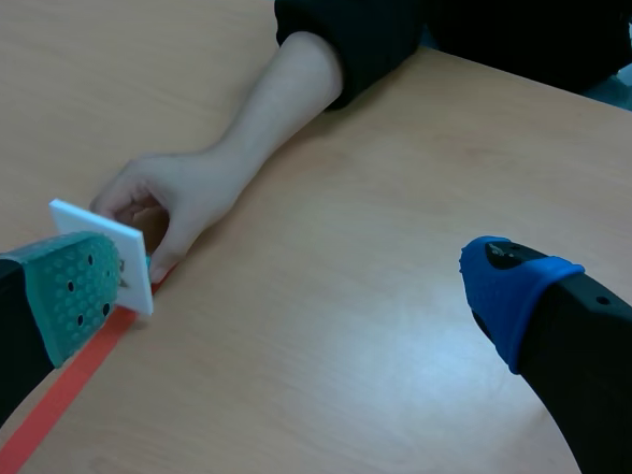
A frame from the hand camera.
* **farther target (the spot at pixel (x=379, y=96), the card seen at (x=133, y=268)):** the spot at pixel (x=379, y=96)
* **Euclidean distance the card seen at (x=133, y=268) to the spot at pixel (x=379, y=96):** 0.377 m
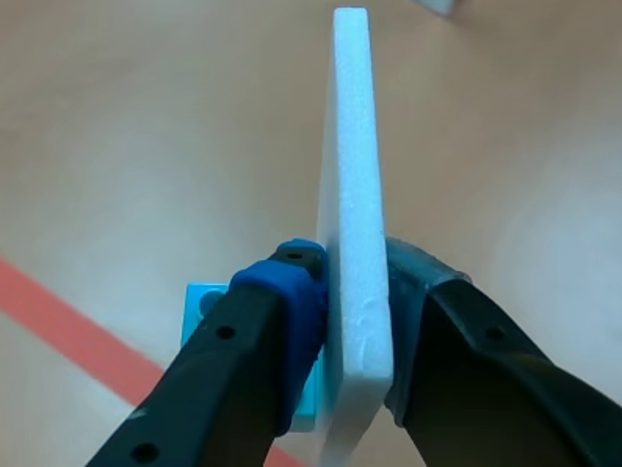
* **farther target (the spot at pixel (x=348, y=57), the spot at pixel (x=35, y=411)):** the spot at pixel (x=35, y=411)
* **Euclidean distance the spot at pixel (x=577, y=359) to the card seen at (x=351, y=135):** 0.212 m
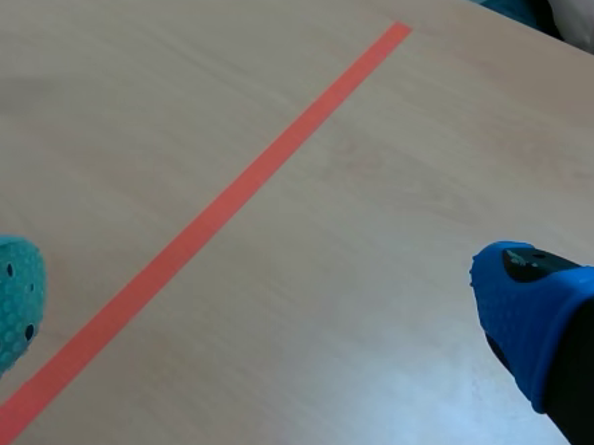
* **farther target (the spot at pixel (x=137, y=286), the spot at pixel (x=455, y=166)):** the spot at pixel (x=455, y=166)
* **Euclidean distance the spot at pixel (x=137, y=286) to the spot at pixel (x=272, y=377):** 0.112 m
